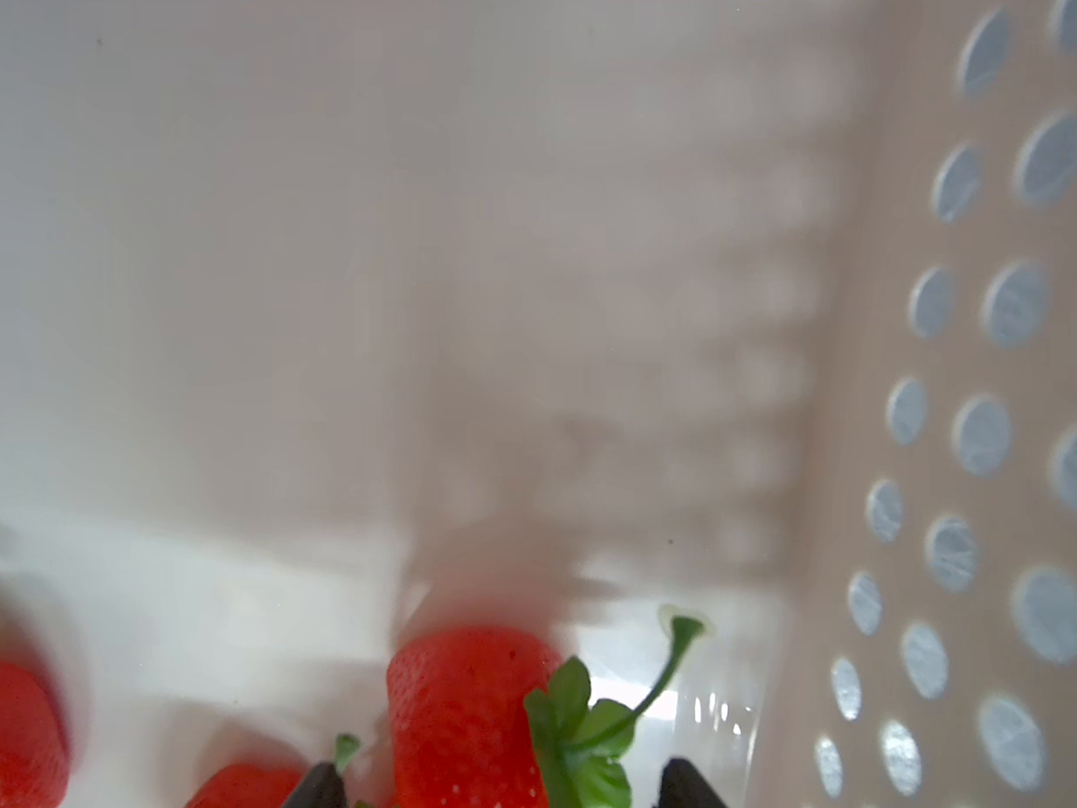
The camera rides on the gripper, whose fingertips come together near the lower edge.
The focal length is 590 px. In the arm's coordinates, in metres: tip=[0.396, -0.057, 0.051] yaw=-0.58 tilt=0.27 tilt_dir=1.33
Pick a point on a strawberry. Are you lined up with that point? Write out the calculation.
Strawberry: at (464, 754)
Where the gripper would land: (515, 731)
Gap right in the image ≈ -0.010 m
Gap up in the image ≈ -0.004 m
Image right, in the arm's axes = (cos(yaw), sin(yaw)) = (cos(-0.58), sin(-0.58)) = (0.836, -0.548)
Image up, in the arm's axes = (-sin(yaw), cos(yaw)) = (0.548, 0.836)
Move = gap right × image right + gap up × image up = -0.010 × (0.836, -0.548) + (-0.004) × (0.548, 0.836) = (-0.011, 0.002) m
Target = tip + move = (0.396, -0.057) + (-0.011, 0.002) = (0.385, -0.055) m
Length of the move = √((-0.011)² + 0.002²) = 0.011 m
Lined up (within 0.02 m)? 0.011 < 0.02, so yes
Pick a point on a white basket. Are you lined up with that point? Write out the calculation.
White basket: at (230, 310)
Where the gripper would land: (515, 731)
Gap right in the image ≈ -0.058 m
Gap up in the image ≈ 0.072 m
Image right, in the arm's axes = (cos(yaw), sin(yaw)) = (cos(-0.58), sin(-0.58)) = (0.836, -0.548)
Image up, in the arm's axes = (-sin(yaw), cos(yaw)) = (0.548, 0.836)
Move = gap right × image right + gap up × image up = -0.058 × (0.836, -0.548) + 0.072 × (0.548, 0.836) = (-0.009, 0.092) m
Target = tip + move = (0.396, -0.057) + (-0.009, 0.092) = (0.387, 0.035) m
Length of the move = √((-0.009)² + 0.092²) = 0.092 m
Lined up (within 0.02 m)? 0.092 ≥ 0.02, so no
